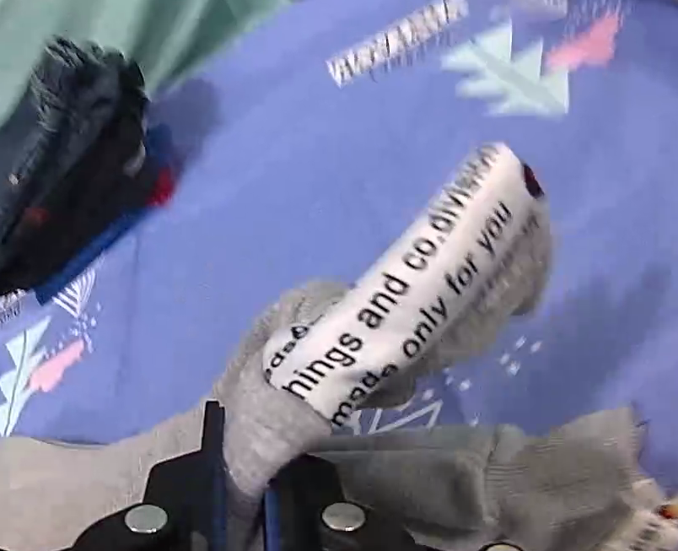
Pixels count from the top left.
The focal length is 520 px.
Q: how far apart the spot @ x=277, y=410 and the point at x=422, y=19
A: ~55 cm
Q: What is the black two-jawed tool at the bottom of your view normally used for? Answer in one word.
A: Gripping
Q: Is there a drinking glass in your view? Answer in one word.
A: No
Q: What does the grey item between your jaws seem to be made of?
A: It seems to be made of soft knitted fabric.
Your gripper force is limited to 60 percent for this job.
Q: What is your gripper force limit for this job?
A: 60 percent
